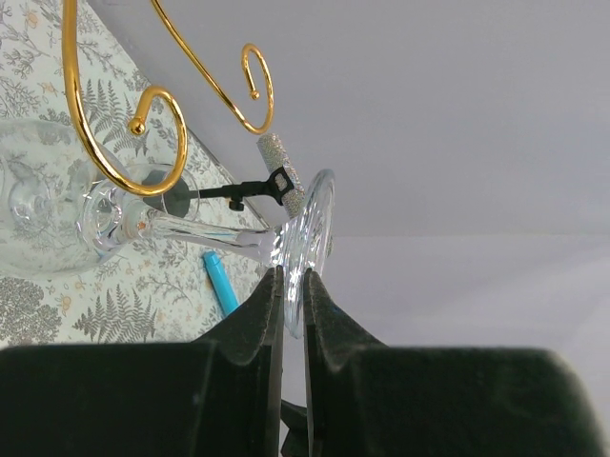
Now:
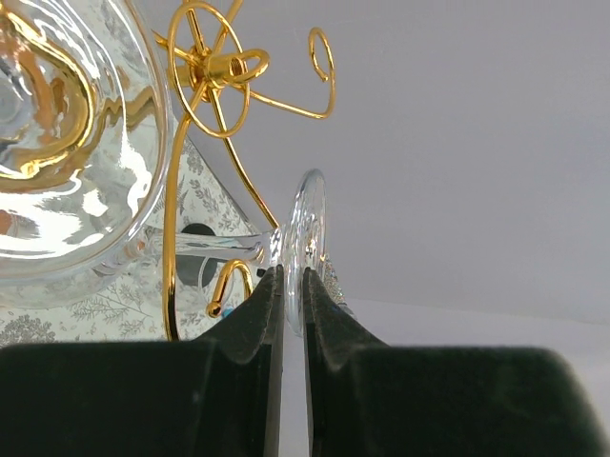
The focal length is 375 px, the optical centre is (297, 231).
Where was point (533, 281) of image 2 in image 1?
[506, 196]
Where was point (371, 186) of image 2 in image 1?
[338, 110]
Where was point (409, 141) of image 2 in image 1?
[371, 53]
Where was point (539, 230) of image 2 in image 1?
[508, 140]
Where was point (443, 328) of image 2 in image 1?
[423, 255]
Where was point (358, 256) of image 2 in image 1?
[334, 190]
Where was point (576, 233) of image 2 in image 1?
[543, 139]
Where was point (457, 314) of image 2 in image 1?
[436, 240]
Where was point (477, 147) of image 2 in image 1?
[440, 52]
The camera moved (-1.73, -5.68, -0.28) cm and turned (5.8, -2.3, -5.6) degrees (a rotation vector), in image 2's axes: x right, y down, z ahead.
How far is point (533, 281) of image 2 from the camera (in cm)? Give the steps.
Match in image 1: (506, 196)
Lens distortion: small
With the camera's turn undone = (506, 196) rotated by (-5.8, 2.3, 5.6) degrees = (526, 255)
Disparity in y = 255 - 281 = -26 px
Pixels from centre = 255 - 231 = 24 px
Depth = (focal length × move down - pixels from centre × move ahead) / disparity = (375 × (-5.68) - 24 × (-0.28)) / (-26) = (-2130 - (-6.72)) / (-26) = -2123.28 / (-26) = 81.7 cm
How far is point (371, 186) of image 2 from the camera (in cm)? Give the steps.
Match in image 1: (338, 110)
Lens distortion: small
With the camera's turn undone = (338, 110) rotated by (-5.8, 2.3, 5.6) degrees = (362, 155)
Disparity in y = 155 - 186 = -31 px
Pixels from centre = 155 - 231 = -76 px
Depth = (focal length × move down - pixels from centre × move ahead) / disparity = (375 × (-5.68) - (-76) × (-0.28)) / (-31) = (-2130 - 21.28) / (-31) = -2151.28 / (-31) = 69.4 cm
